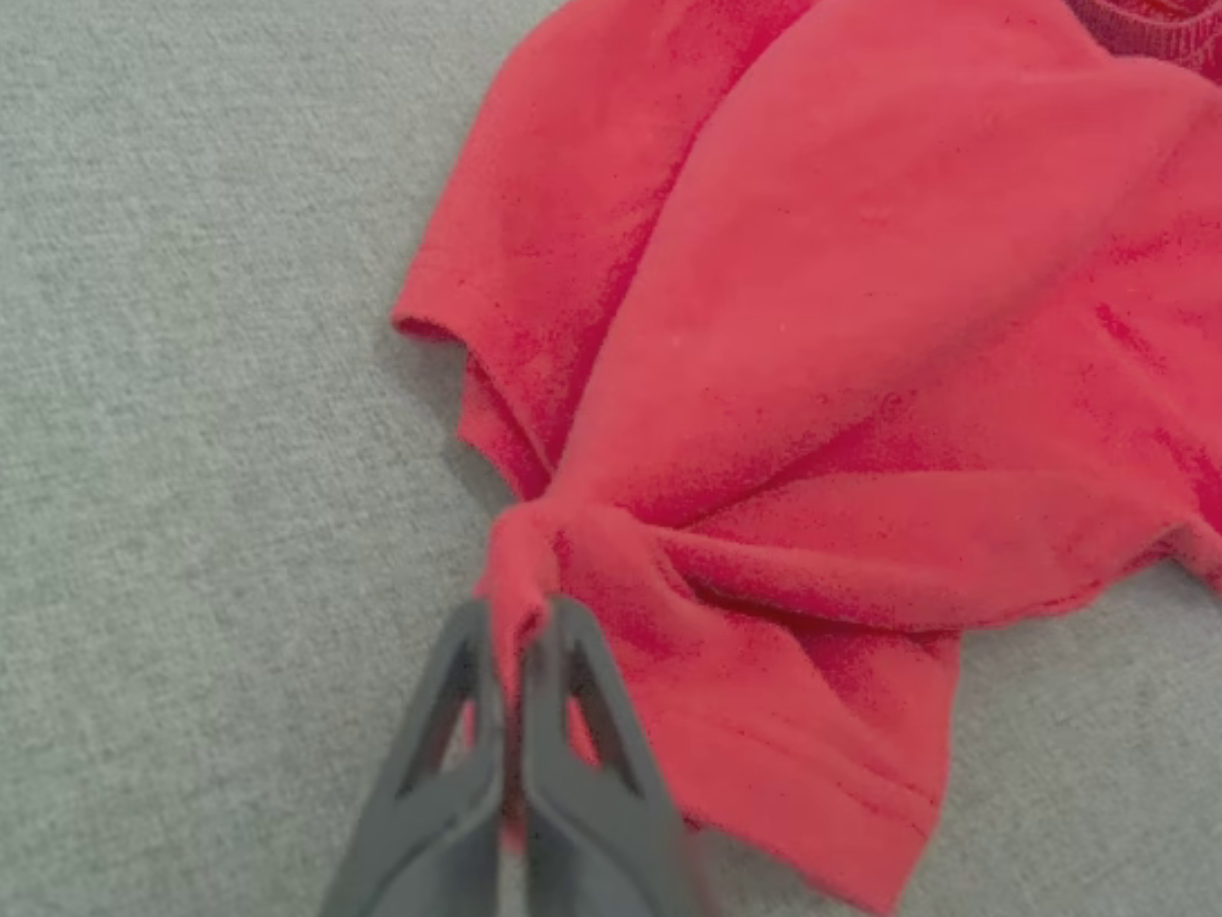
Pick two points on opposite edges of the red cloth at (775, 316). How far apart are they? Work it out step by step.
Actual span: about 16.8 cm
Edges: (486, 94), (1114, 577)
Span in pixels = sqrt((1114 - 486)^2 + (577 - 94)^2) = 792 px
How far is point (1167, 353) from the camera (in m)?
0.277
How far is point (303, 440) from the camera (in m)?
0.187
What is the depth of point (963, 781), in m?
0.200
